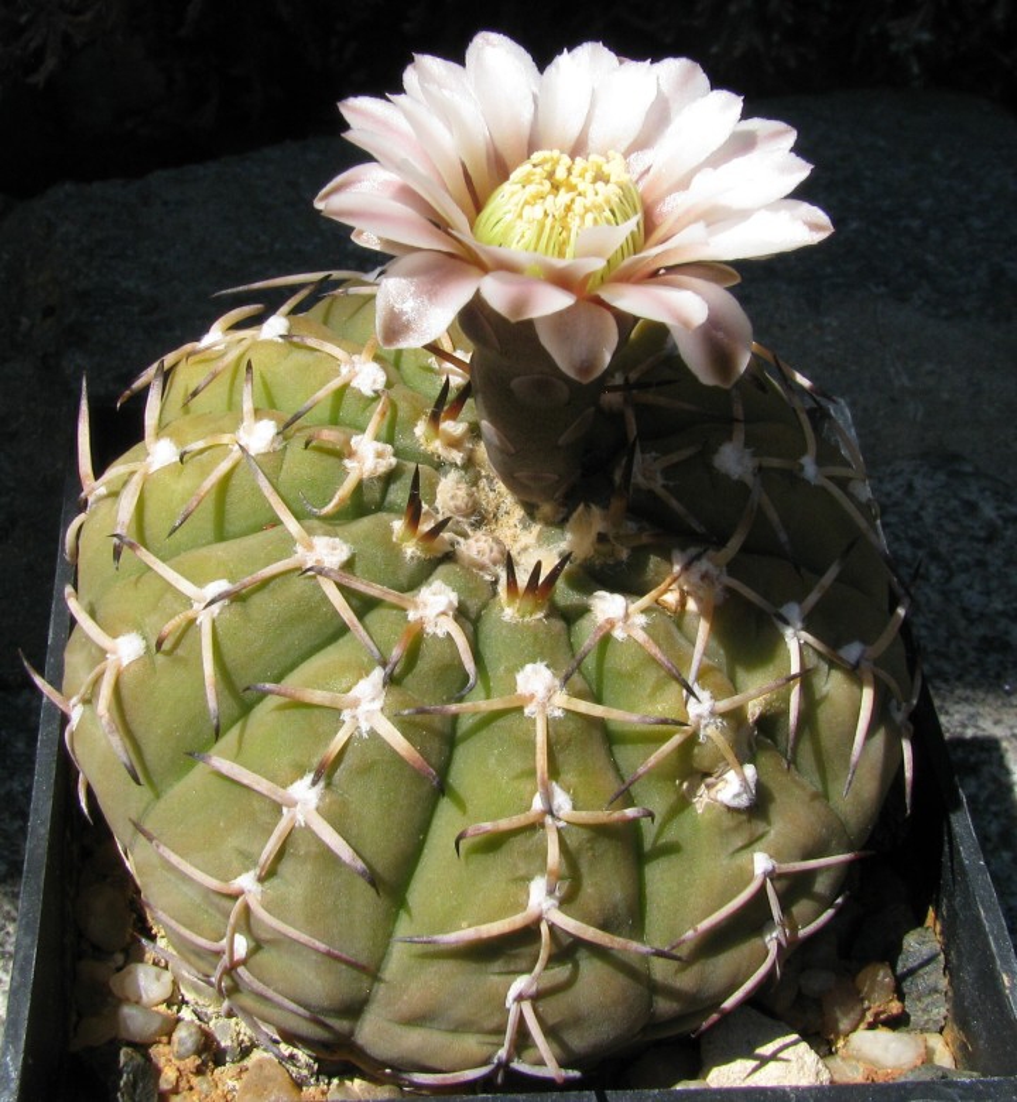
Query: farther from camera: the flower center or the small pebble @ x=759, y=1054?
Result: the small pebble
Query: The flower center @ x=562, y=206 is how far from the small pebble @ x=759, y=1054 in cm? Round it.
Result: 11 cm
